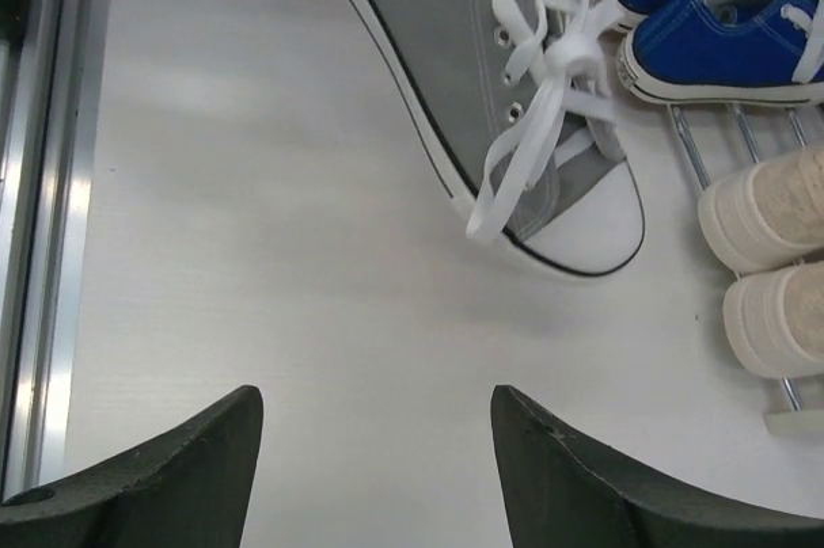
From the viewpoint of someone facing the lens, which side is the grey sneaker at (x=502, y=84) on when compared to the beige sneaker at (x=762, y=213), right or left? Right
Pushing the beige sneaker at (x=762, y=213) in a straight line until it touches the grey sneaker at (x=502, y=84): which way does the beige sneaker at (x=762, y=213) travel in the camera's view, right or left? Left
